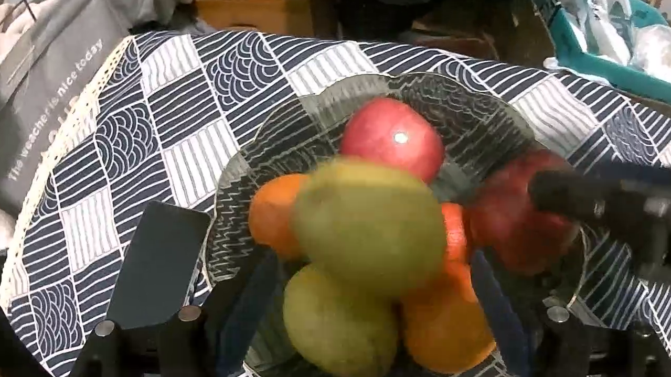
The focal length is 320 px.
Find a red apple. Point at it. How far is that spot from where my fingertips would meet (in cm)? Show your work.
Where the fingertips would meet: pixel (371, 247), depth: about 13.1 cm
Red apple: pixel (387, 132), depth: about 19.4 cm
Ahead = object depth - fingertip depth = 19.4 - 13.1 = 6.3 cm
Right of the fingertips: about 1.0 cm
Down from the fingertips: about -5.3 cm
Total distance = sqrt(ahead^2 + right^2 + down^2) = sqrt(6.3^2 + 1.0^2 + (-5.3)^2) = 8.3 cm
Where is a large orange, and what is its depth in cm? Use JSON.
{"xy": [270, 206], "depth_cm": 18.5}
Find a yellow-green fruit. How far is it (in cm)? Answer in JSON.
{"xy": [343, 331], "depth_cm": 14.5}
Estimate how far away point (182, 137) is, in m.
0.275
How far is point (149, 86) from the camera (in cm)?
29.1
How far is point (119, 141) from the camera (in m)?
0.261
